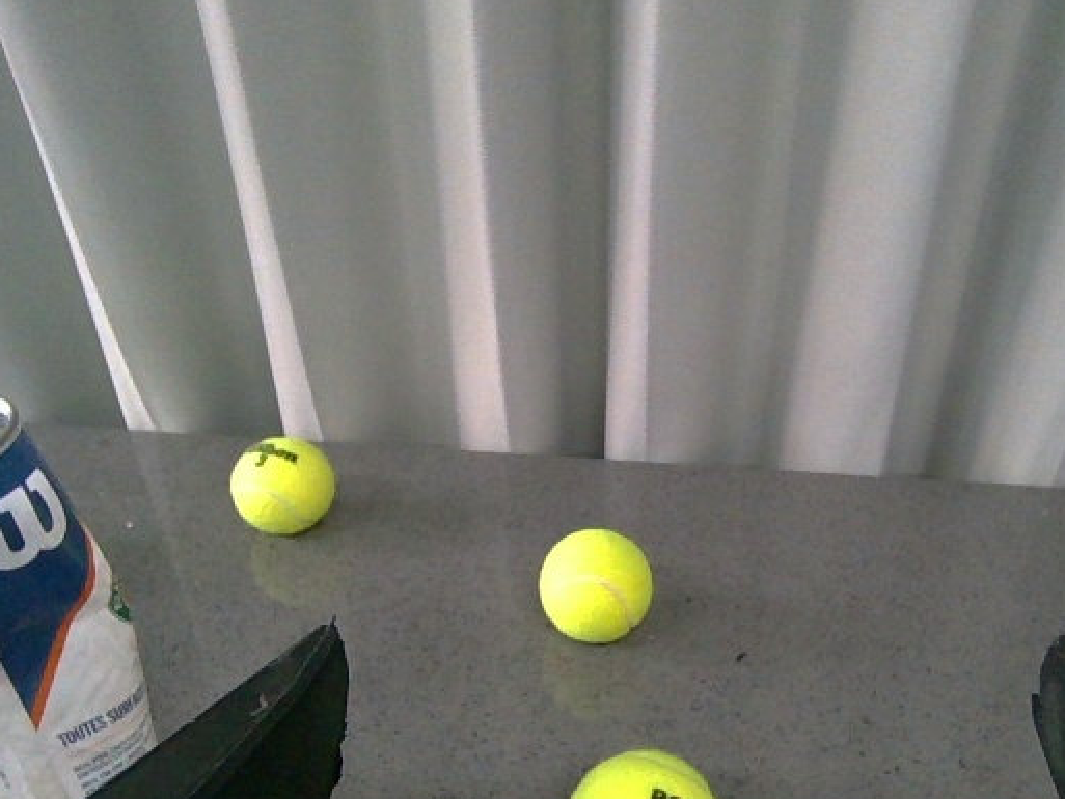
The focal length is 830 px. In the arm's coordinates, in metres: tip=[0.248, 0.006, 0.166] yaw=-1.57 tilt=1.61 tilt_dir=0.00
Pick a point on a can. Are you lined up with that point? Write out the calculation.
Can: at (30, 625)
Where the gripper would land if lowered straight down: below the picture
Offset right in the picture ≈ -0.190 m
Offset up in the picture ≈ 0.123 m
Picture right, in the arm's axes = (cos(yaw), sin(yaw)) = (cos(-1.57), sin(-1.57)) = (0.001, -1.000)
Picture up, in the arm's axes = (-sin(yaw), cos(yaw)) = (1.000, 0.001)
Move = offset right × picture right + offset up × picture up = -0.190 × (0.001, -1.000) + 0.123 × (1.000, 0.001) = (0.123, 0.190) m
New position = tip + move = (0.248, 0.006) + (0.123, 0.190) = (0.371, 0.196) m
Length of the move = √(0.123² + 0.190²) = 0.226 m
Lined up (within 0.02 m)? 0.226 ≥ 0.02, so no
